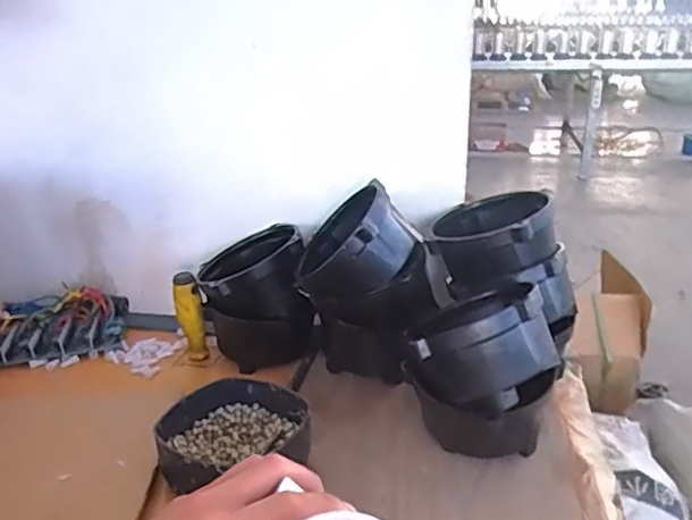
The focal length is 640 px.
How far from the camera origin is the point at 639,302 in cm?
180.5

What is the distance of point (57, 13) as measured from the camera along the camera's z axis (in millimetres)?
848

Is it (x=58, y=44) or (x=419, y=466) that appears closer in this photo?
(x=419, y=466)

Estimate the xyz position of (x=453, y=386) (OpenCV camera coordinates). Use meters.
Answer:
(0.090, 0.107, 0.539)

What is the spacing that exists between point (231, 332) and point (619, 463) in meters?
0.84

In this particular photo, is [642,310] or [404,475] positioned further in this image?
[642,310]

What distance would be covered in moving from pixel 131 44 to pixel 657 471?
4.034 ft

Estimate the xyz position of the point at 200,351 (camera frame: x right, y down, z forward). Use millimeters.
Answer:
(-173, 109, 760)

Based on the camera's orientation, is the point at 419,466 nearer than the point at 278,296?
Yes

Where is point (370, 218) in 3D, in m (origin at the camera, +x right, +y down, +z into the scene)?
(0.023, -0.040, 0.612)

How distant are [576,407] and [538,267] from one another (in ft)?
0.52

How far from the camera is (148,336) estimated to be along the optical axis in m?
0.80

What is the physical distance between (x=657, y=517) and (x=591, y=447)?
65.5cm

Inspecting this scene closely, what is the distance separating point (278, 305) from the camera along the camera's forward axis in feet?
2.27

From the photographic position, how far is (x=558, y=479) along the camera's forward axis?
55.3 cm

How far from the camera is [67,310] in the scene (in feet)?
2.69

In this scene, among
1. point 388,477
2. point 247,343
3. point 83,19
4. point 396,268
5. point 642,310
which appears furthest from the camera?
point 642,310

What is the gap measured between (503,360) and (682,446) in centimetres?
111.7

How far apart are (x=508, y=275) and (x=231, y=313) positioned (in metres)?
0.30

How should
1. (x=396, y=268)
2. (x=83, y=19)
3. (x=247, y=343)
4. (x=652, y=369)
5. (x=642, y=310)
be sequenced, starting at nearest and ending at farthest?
1. (x=396, y=268)
2. (x=247, y=343)
3. (x=83, y=19)
4. (x=642, y=310)
5. (x=652, y=369)

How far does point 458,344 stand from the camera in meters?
0.52

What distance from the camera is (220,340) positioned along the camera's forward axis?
0.76m

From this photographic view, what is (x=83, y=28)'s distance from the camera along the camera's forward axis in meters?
0.89
